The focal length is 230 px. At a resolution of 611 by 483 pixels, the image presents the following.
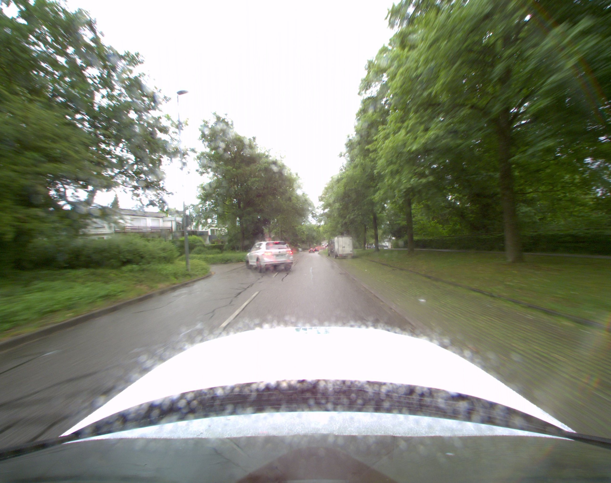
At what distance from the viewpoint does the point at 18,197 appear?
6249 mm

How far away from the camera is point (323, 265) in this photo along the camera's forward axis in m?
15.2

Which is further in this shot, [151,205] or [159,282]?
[151,205]

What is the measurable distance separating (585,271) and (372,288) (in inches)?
213

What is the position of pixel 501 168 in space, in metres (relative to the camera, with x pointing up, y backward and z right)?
(2.41, -7.87, 6.58)

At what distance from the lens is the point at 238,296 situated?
21.7 ft

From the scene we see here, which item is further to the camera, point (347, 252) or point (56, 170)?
point (347, 252)

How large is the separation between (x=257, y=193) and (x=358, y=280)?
770 inches

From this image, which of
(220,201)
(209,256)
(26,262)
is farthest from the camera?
(220,201)

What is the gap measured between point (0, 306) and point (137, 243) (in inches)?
239

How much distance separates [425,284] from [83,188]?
1109 cm

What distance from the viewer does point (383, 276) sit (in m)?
9.31

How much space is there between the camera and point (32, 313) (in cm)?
474

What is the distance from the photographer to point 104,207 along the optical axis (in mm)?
7356

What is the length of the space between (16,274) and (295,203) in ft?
81.3

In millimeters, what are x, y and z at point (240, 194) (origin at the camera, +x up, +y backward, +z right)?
(5247, -26781, -8172)

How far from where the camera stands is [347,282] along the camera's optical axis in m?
8.52

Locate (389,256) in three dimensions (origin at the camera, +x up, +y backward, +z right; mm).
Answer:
(-1084, -15797, 5524)

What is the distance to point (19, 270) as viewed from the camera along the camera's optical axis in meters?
7.54

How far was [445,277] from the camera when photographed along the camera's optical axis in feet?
25.4

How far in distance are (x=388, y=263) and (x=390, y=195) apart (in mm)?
4801

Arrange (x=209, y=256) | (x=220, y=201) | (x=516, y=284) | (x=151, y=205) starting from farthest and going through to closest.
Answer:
(x=220, y=201) > (x=209, y=256) > (x=151, y=205) > (x=516, y=284)

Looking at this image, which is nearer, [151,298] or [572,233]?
[151,298]
